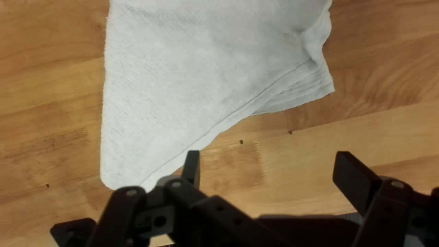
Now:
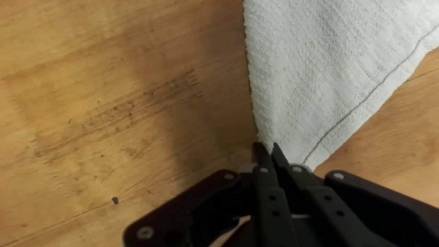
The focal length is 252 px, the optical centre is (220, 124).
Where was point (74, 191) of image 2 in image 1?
[25, 179]
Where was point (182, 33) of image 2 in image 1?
[78, 109]
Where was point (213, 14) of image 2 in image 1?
[95, 102]
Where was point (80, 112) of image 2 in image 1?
[26, 141]
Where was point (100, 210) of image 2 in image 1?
[39, 190]
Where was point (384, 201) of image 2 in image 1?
on the gripper
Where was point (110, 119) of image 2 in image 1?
[42, 147]
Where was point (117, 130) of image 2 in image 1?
[46, 152]
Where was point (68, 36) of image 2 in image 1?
[18, 103]
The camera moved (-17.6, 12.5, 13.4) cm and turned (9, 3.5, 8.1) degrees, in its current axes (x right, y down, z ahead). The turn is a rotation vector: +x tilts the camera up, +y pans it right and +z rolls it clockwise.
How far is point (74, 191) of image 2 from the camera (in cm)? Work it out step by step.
Same point in image 1: (25, 179)
Lens distortion: small
Corrected for the turn = (25, 179) rotated by (-9, -3.5, -8.1) degrees = (0, 258)
Parallax in x = 0 - 74 = -74 px
Pixels from centre = 0 - 220 = -220 px
Depth = (focal length * move right - pixels from centre * move ahead) / parallax = (252 * (-17.6) - (-220) * 13.4) / (-74) = (-4435.2 - (-2948)) / (-74) = -1487.2 / (-74) = 20.1 cm
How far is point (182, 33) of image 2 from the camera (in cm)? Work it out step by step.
Same point in image 1: (78, 109)
Lens distortion: small
Corrected for the turn = (78, 109) rotated by (-9, -3.5, -8.1) degrees = (58, 171)
Parallax in y = 171 - 33 = 138 px
Pixels from centre = 171 - 124 = 47 px
Depth = (focal length * move down - pixels from centre * move ahead) / parallax = (252 * 12.5 - 47 * 13.4) / 138 = (3150 - 629.8) / 138 = 2520.2 / 138 = 18.3 cm
